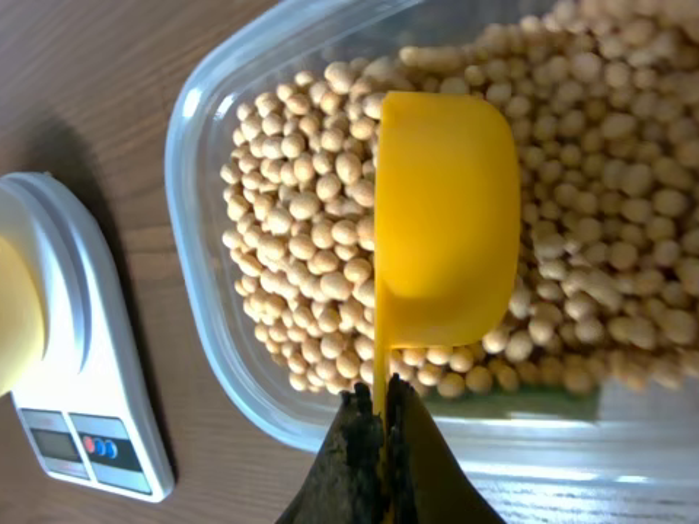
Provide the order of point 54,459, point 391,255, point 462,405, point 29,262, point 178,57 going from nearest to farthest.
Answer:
point 391,255
point 462,405
point 178,57
point 29,262
point 54,459

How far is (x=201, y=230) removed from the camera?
0.152 meters

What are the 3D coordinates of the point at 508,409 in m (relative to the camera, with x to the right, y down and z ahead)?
(0.039, 0.036, 0.113)

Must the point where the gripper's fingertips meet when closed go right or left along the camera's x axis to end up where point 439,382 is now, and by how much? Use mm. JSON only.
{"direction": "right", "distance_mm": 20}

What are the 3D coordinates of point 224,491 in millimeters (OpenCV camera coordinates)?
(-73, 136, 282)

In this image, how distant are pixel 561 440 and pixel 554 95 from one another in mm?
81

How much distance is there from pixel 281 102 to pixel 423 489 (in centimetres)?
11.4

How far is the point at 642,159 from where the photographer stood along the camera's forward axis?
0.102 m

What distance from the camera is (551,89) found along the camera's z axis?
0.111 m

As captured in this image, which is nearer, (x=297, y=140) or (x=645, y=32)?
(x=645, y=32)

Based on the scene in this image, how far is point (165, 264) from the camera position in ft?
0.907

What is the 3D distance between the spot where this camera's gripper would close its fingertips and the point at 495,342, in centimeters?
4.2

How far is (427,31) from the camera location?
122mm

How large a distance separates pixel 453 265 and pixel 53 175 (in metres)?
0.327

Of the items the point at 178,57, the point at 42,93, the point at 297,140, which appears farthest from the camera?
the point at 42,93

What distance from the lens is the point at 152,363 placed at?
299 mm

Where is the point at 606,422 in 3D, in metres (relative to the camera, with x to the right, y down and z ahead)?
(0.058, 0.036, 0.104)

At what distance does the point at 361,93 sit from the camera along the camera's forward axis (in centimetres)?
12.9

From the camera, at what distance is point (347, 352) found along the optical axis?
5.44 inches

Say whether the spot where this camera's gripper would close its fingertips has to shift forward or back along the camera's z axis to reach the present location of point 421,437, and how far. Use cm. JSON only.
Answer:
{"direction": "back", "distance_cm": 2.3}

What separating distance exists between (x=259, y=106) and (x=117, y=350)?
0.207 m

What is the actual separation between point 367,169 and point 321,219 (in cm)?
2.1

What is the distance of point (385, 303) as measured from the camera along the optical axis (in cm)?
9.5

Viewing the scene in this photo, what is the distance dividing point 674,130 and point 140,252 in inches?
10.73

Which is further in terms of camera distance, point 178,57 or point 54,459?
point 54,459

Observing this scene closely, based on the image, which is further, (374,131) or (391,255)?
(374,131)

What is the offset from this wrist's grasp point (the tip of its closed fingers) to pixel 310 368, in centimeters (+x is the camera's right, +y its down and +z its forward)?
(-1.5, -0.2, 5.0)
